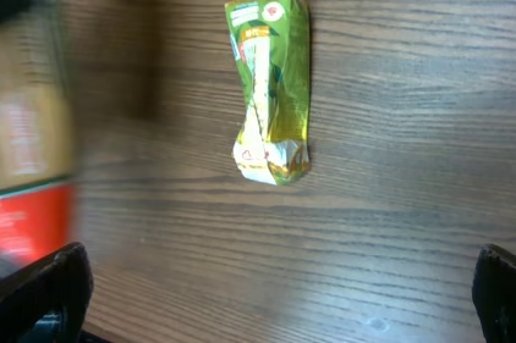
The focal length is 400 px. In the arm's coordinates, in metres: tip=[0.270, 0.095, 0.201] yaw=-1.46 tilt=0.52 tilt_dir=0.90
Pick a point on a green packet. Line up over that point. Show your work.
Green packet: pixel (265, 14)
Spot straight below the gripper: (390, 150)
Gap right in the image ≈ -0.082 m
Gap up in the image ≈ 0.098 m
Image right, in the arm's axes = (cos(yaw), sin(yaw)) = (cos(-1.46), sin(-1.46)) = (0.111, -0.994)
Image up, in the arm's axes = (-sin(yaw), cos(yaw)) = (0.994, 0.111)
Move = gap right × image right + gap up × image up = -0.082 × (0.111, -0.994) + 0.098 × (0.994, 0.111) = (0.088, 0.092) m
New position = tip + move = (0.270, 0.095) + (0.088, 0.092) = (0.358, 0.187) m
Length of the move = √(0.088² + 0.092²) = 0.127 m
Lined up before moving (within 0.02 m)? 0.127 ≥ 0.02, so no
